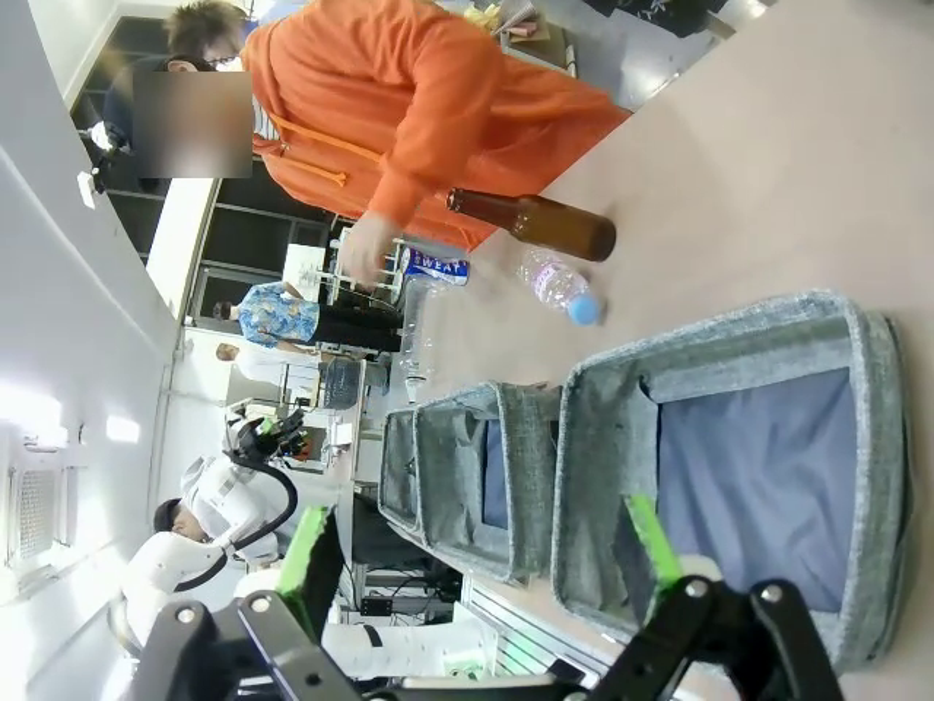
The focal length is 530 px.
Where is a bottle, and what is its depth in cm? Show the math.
Pixel: (552, 225)
Endpoints: (449, 193), (614, 245)
Size in pixels = √((614 − 449)² + (245 − 193)²) = 173 px
True size ≈ 19.3 cm
Depth = focal length × true size ÷ size in pixels = 530 × 19.3 ÷ 173 = 59.1 cm
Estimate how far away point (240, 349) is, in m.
4.91
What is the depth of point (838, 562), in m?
0.26
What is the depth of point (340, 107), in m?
0.74
